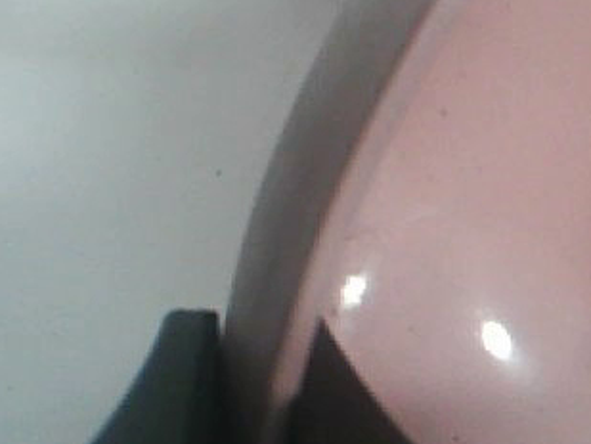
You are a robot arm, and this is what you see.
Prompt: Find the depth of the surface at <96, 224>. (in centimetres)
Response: Its depth is about 19.8 centimetres.

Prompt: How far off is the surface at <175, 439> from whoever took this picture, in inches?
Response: Depth: 3.4 inches.

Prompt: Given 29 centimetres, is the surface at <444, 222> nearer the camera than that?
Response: Yes

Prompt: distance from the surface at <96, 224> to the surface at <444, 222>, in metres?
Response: Looks like 0.094 metres.

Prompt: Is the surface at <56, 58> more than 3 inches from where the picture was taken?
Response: Yes

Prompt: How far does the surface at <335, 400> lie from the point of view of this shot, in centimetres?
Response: Looks like 9.4 centimetres.

